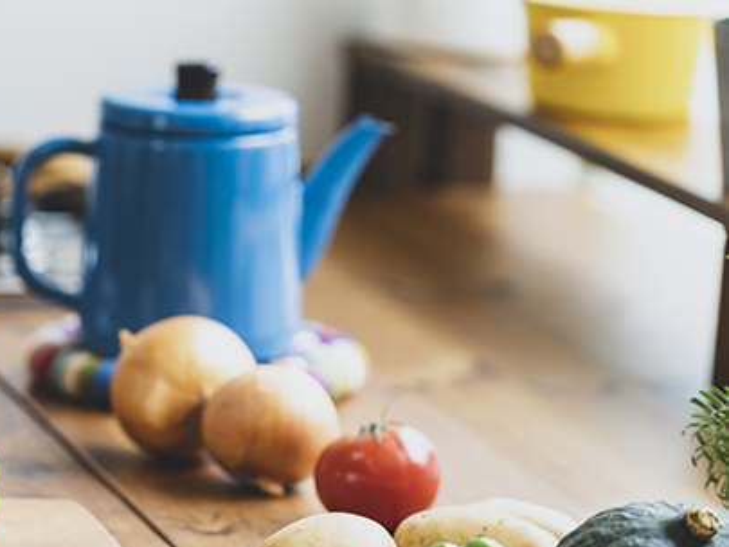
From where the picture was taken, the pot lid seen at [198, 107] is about five feet away.
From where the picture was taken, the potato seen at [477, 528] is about four feet away.
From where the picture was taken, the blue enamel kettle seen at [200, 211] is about five feet away.
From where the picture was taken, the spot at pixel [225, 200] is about five feet away.
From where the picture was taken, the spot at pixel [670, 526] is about four feet away.
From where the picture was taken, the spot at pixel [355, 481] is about four feet away.
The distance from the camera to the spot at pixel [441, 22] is seven feet.
